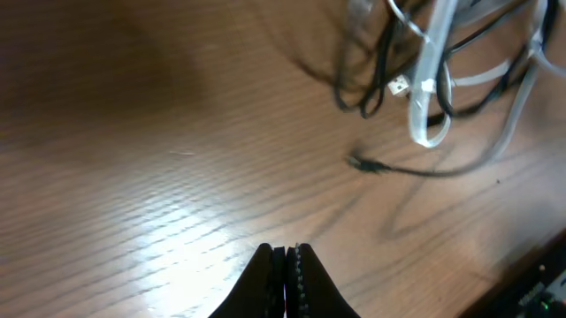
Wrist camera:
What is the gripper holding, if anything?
The gripper doesn't appear to be holding anything.
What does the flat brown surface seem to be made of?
It seems to be made of wood.
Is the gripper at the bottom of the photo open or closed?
The gripper looks closed, with its two tips together.
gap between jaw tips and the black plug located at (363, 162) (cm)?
14 cm
